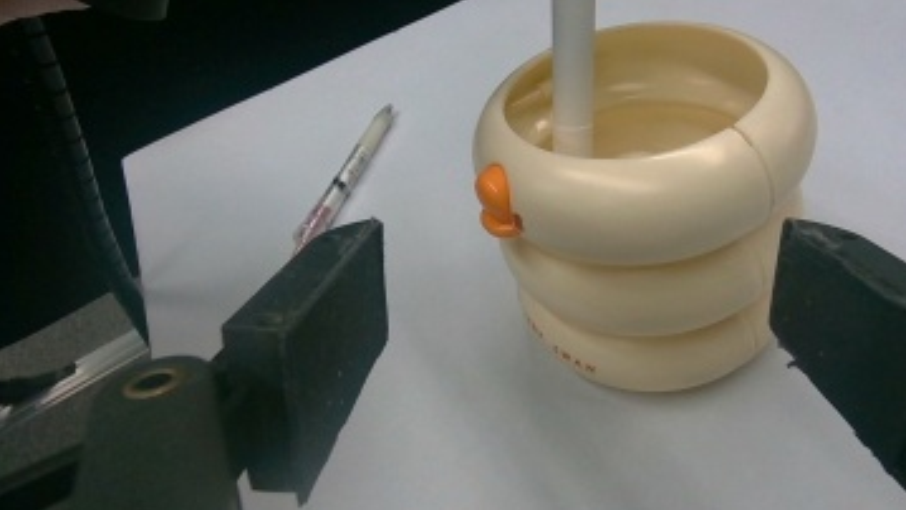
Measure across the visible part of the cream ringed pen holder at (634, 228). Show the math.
True span ≈ 12.4 cm
Edges: (591, 378), (670, 23)
Span in pixels = √((670 − 591)² + (378 − 23)²) = 364 px
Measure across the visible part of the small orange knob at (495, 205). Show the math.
True span ≈ 1.9 cm
Edges: (484, 170), (505, 234)
Span in pixels = √((505 − 484)² + (234 − 170)²) = 67 px
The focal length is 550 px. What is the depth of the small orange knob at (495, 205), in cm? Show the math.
Depth = focal length × true span / span in pixels = 550 × 1.9 / 67 = 15.6 cm
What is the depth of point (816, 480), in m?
0.161
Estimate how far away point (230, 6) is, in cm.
100.3
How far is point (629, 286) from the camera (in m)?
0.152
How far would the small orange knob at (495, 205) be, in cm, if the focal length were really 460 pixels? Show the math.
Depth = focal length × true span / span in pixels = 460 × 1.9 / 67 = 13.0 cm
